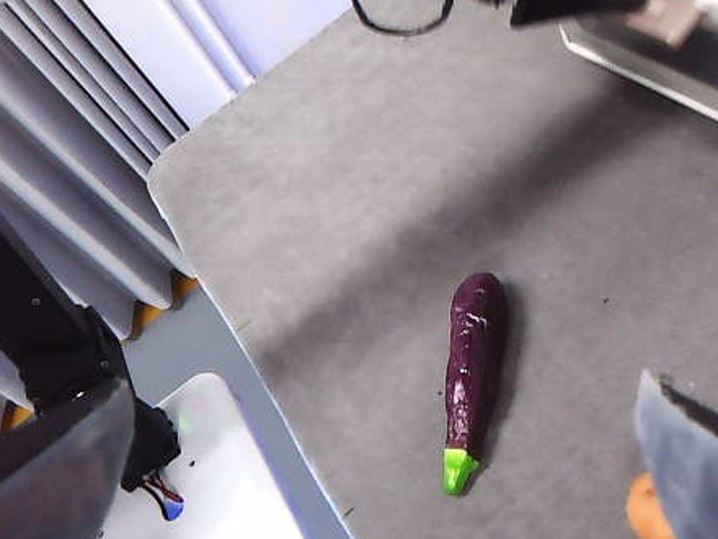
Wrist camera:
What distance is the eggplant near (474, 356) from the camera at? 0.529 metres
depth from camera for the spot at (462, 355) 0.532 metres
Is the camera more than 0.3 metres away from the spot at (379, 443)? yep
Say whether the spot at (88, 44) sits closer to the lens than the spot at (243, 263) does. nope
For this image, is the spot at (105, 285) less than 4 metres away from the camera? yep
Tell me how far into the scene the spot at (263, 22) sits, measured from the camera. 1.539 metres
